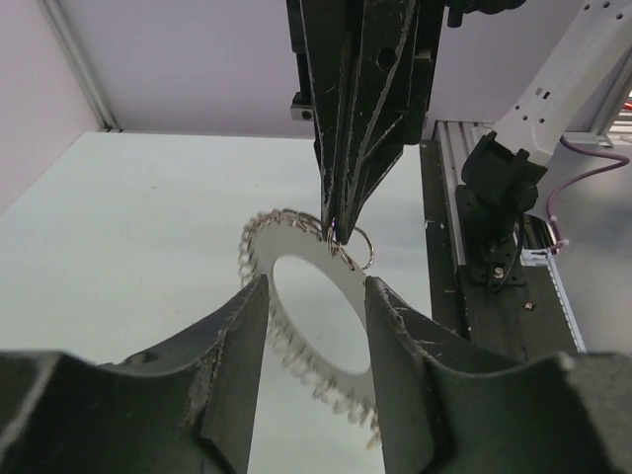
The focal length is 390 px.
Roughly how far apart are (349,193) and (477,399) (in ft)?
0.445

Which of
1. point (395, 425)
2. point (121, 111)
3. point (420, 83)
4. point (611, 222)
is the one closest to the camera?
point (395, 425)

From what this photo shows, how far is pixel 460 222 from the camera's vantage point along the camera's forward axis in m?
0.578

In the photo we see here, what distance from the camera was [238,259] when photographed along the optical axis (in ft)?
1.837

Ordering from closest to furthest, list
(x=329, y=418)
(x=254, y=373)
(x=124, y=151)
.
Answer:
(x=254, y=373), (x=329, y=418), (x=124, y=151)

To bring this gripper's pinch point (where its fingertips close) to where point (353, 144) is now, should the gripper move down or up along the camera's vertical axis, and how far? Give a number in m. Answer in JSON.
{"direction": "up", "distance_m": 0.061}

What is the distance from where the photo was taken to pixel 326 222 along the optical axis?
18.2cm

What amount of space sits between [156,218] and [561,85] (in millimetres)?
584

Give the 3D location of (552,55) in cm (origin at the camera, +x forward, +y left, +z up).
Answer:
(41.7, -25.5, 20.1)

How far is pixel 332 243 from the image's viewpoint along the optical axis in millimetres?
188

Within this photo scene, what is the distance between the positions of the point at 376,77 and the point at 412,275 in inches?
15.50

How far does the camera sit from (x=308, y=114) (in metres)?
0.235

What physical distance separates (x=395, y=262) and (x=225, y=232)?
0.263 m

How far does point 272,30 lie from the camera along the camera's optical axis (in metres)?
0.709

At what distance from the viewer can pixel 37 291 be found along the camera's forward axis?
0.532 meters

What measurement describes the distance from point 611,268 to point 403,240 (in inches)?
11.03

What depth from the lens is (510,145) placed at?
0.453 m

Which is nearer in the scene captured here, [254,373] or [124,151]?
[254,373]

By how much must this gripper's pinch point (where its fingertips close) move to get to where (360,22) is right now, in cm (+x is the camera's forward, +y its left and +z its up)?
(1.8, -2.0, 11.3)

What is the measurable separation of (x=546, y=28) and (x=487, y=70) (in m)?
0.108

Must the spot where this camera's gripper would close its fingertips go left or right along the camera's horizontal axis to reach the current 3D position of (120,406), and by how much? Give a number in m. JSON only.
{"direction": "left", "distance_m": 0.022}

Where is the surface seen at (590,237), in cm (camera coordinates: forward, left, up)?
(55.9, -39.6, 0.4)

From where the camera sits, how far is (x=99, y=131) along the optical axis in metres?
0.878

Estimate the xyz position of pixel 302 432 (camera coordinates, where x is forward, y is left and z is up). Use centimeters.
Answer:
(39.1, 1.7, -19.6)

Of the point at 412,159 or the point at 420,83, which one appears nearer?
the point at 420,83

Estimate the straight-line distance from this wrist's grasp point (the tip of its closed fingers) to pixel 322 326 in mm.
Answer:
339

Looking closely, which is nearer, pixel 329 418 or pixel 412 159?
pixel 329 418
